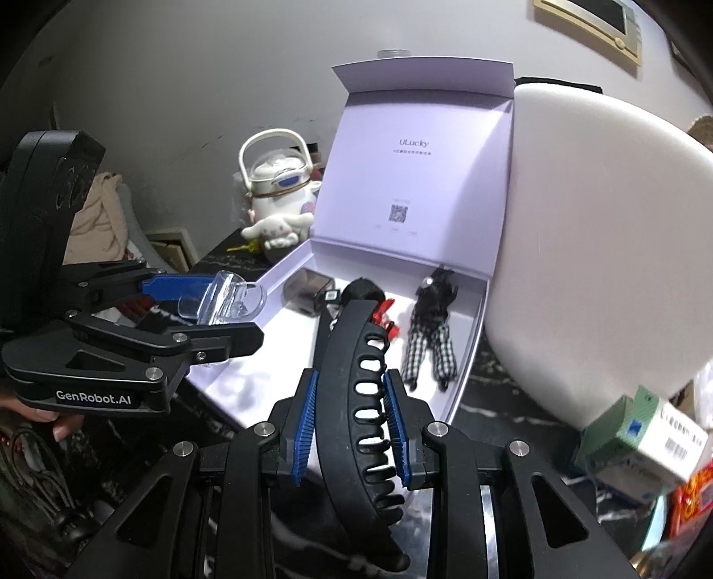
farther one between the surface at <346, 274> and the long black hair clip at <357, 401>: surface at <346, 274>
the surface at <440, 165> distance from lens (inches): 10
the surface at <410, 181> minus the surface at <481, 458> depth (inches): 8
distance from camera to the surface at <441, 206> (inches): 10
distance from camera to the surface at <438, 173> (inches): 10
